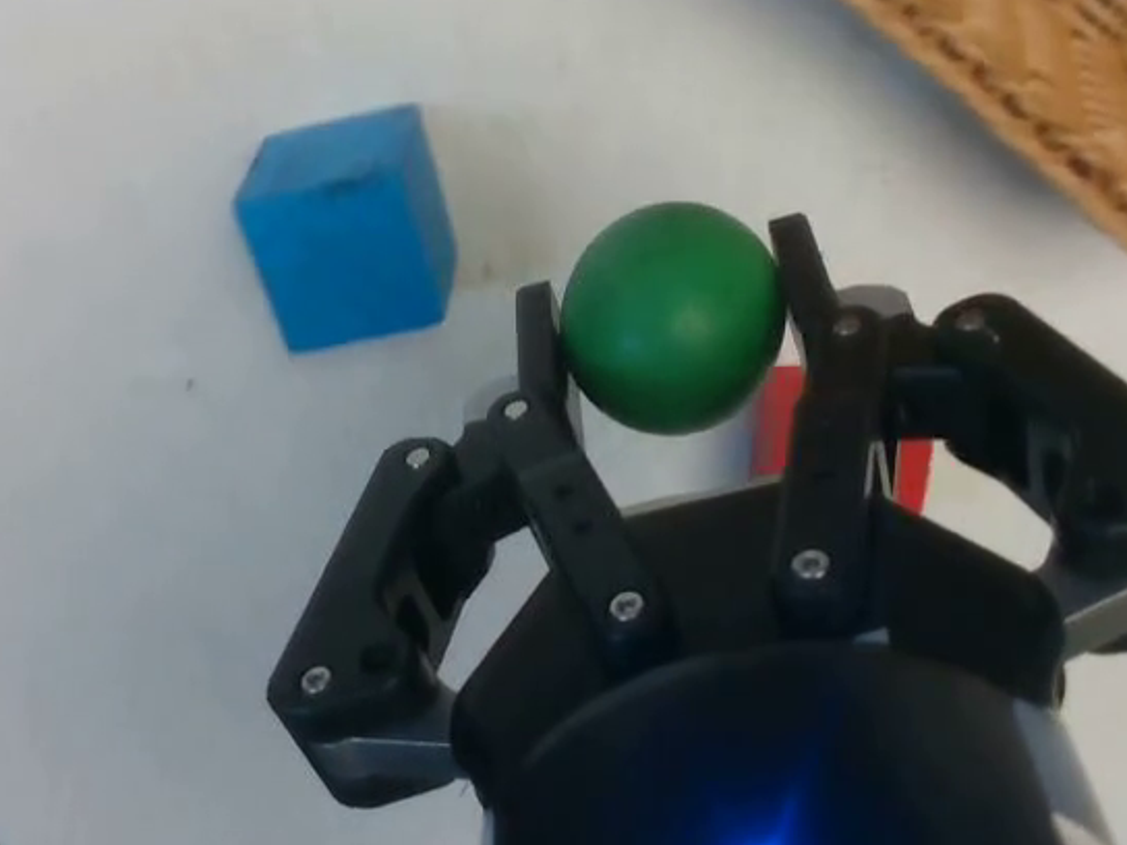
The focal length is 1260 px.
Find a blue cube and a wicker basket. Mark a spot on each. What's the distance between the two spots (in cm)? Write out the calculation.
Blue cube: pixel (338, 206), depth ≈ 34.8 cm
Wicker basket: pixel (1065, 56), depth ≈ 34.1 cm
Gap across the image ≈ 20.0 cm
Depth gap = 34.8 - 34.1 = 0.7 cm
Total distance = √(gap across the image² + depth gap²) = √(20.0² + 0.7²) = 20.0 cm
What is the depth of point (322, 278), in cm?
36.1
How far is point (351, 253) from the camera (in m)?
0.36
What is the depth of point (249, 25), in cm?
37.1
